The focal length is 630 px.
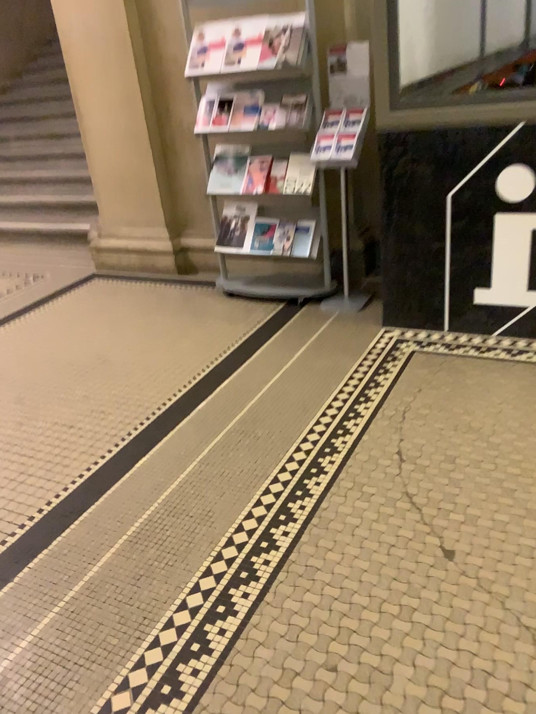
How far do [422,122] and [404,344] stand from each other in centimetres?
95

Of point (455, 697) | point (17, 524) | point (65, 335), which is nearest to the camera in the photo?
point (455, 697)

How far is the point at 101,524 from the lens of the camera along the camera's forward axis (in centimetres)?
200

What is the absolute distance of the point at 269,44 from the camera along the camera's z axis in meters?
3.02

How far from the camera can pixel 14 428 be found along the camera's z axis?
8.54ft

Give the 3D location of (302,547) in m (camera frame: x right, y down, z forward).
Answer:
(0.10, 0.54, 1.81)

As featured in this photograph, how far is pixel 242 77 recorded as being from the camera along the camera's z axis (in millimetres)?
3239

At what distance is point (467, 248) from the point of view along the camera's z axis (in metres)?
2.79

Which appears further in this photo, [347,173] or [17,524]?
[347,173]

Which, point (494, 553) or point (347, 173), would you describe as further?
point (347, 173)

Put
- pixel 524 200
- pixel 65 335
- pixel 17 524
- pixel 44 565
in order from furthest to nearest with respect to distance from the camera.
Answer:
pixel 65 335, pixel 524 200, pixel 17 524, pixel 44 565

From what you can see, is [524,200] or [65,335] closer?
[524,200]

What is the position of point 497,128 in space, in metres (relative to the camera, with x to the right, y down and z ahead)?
(0.91, -0.91, 2.52)

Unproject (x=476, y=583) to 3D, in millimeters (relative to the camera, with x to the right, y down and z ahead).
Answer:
(531, 579, 1621)

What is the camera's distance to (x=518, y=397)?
7.84 feet

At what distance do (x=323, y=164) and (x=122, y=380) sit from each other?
143cm

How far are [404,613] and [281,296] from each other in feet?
7.57

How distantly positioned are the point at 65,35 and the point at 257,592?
3641 millimetres

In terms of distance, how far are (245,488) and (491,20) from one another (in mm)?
3796

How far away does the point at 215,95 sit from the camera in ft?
10.8

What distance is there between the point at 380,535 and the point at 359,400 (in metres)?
0.77

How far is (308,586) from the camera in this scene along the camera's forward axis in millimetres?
1675

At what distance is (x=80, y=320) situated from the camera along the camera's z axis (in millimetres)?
3653
